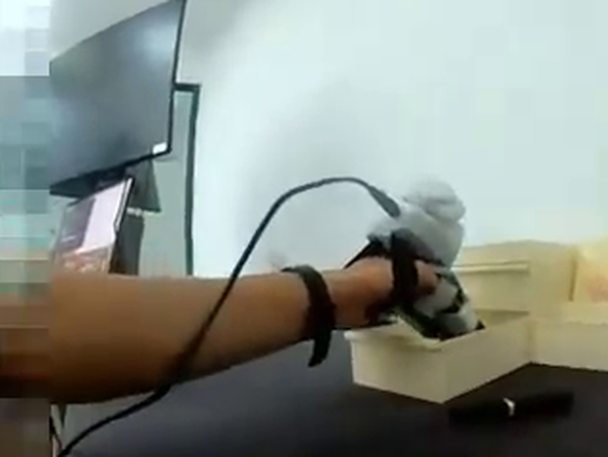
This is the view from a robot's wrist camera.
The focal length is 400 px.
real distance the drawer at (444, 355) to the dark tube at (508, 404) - 7.7 cm
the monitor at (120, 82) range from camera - 77.6 cm
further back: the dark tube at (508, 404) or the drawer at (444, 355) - the drawer
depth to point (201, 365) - 24.1 cm
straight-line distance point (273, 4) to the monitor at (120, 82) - 120.9 cm
